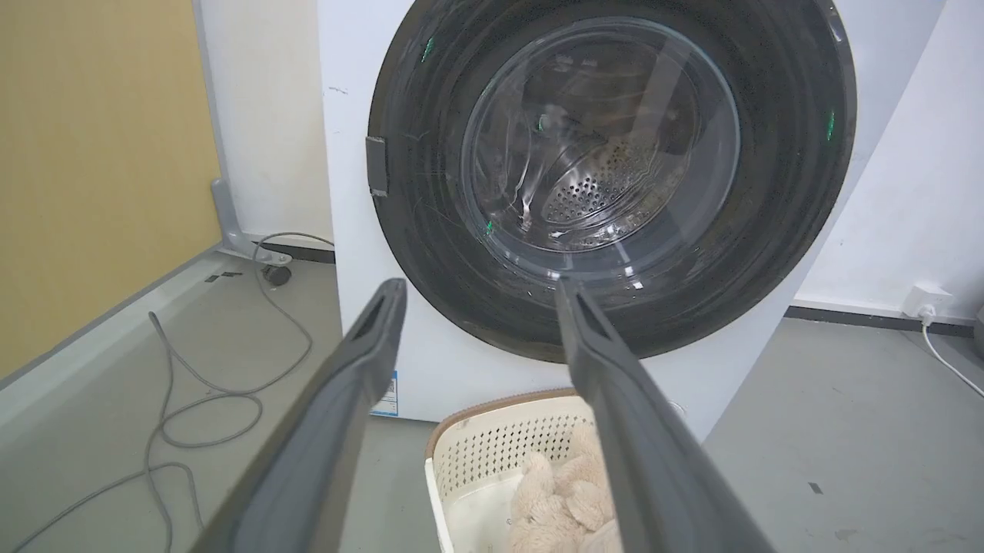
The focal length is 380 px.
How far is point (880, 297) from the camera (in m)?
1.080
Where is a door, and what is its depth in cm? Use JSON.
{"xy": [785, 192], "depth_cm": 38.8}
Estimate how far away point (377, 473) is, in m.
0.591
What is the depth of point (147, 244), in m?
0.789
